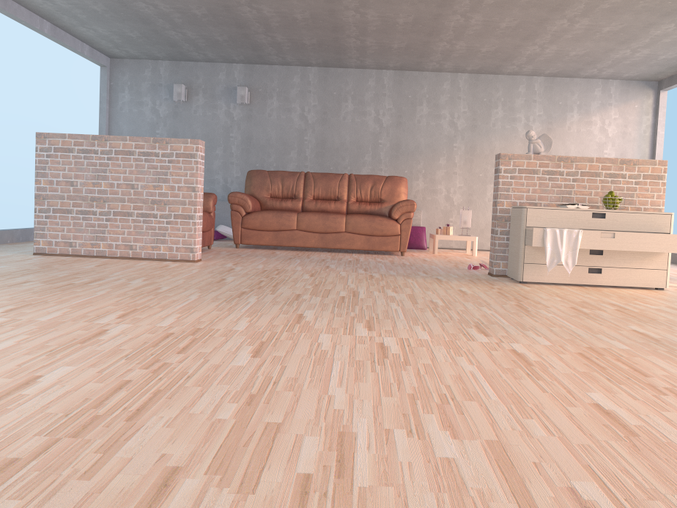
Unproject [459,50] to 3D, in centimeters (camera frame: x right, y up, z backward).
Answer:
(144, 244, -772)

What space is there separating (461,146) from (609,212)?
4.24 m

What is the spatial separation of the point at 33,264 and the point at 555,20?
17.2 ft

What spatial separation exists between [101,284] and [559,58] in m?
6.24

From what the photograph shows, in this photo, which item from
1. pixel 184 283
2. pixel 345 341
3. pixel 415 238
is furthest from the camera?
pixel 415 238

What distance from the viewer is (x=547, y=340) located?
284cm

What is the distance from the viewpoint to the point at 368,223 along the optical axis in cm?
744

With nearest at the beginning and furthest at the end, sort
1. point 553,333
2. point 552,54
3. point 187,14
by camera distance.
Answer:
point 553,333
point 187,14
point 552,54

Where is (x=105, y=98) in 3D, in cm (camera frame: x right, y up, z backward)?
(-326, 218, -912)

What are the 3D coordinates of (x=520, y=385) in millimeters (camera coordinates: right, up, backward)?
(581, -421, -2072)

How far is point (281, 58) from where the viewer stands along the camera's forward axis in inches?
339

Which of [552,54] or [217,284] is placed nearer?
[217,284]

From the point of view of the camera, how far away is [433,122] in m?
9.07

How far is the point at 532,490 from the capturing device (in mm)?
1296

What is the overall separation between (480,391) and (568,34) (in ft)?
19.4

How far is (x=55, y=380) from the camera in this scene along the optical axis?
1922 mm

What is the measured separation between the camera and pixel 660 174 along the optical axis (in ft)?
17.9

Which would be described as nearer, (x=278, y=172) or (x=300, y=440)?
(x=300, y=440)

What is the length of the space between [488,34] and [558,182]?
2.34 metres

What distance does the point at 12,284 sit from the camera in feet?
12.5

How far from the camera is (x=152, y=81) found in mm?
9160

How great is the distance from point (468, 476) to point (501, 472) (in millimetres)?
81

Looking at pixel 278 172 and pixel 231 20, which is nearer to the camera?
pixel 231 20
